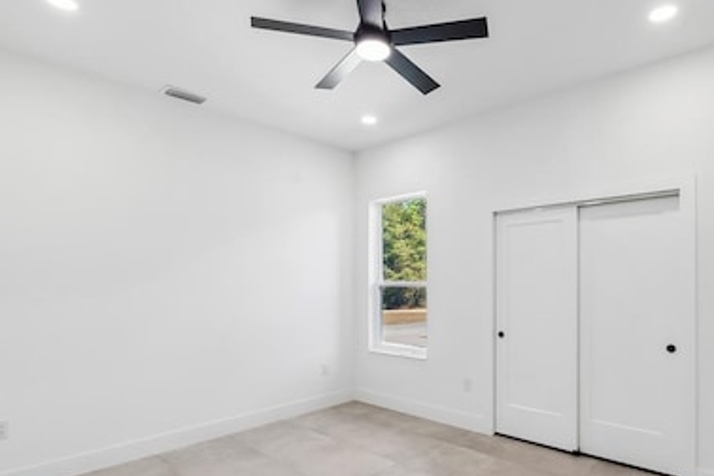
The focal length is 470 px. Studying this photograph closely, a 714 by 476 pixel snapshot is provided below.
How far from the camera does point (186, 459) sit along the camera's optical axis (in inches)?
147

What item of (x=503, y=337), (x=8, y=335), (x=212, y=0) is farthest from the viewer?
(x=503, y=337)

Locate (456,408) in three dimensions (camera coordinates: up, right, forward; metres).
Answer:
(-1.61, 0.96, 4.29)

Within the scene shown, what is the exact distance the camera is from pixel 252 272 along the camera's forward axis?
4.62 meters

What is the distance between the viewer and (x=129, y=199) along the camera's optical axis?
13.1 feet

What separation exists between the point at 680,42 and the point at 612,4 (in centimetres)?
74

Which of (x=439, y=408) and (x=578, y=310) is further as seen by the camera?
(x=439, y=408)

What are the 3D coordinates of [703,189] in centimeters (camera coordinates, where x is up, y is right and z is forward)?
(32, 230, 288)

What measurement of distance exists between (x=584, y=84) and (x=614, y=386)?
7.66ft

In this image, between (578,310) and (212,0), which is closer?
(212,0)

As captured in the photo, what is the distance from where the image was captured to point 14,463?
131 inches

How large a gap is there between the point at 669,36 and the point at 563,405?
2.73 meters

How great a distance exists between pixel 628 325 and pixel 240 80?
345cm

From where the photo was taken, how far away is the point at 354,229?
550 centimetres

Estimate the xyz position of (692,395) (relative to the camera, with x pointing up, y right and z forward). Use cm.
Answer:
(-104, 221, 281)

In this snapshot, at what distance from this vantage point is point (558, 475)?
3.10 metres

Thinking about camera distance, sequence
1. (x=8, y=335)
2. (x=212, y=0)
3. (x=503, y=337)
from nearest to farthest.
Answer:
(x=212, y=0)
(x=8, y=335)
(x=503, y=337)

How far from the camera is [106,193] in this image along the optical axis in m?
3.87

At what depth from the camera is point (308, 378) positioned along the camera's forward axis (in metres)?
4.97

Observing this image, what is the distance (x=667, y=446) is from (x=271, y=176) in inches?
159

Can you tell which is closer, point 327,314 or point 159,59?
point 159,59

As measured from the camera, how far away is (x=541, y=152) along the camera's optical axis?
151 inches

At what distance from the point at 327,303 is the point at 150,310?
1.81 meters
